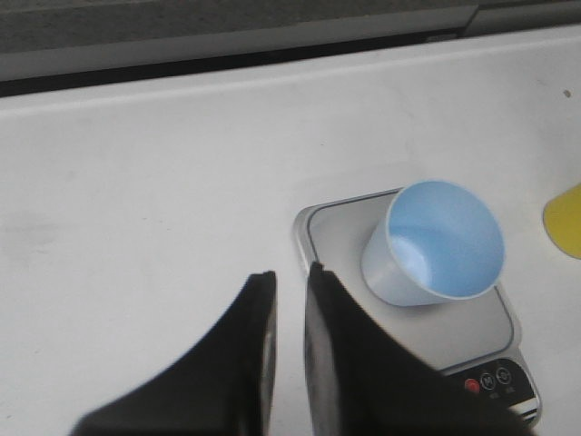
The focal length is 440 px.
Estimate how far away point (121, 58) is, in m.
0.398
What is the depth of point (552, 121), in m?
0.487
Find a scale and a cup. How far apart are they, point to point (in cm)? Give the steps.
Scale: pixel (467, 338), depth ≈ 33.1 cm
Cup: pixel (434, 250), depth ≈ 33.0 cm
Difference across the image ≈ 6.9 cm
Depth difference = 33.1 - 33.0 = 0.1 cm
Distance = sqrt(difference across the image^2 + depth difference^2) = sqrt(6.9^2 + 0.1^2) = 6.9 cm
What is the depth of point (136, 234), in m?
0.358
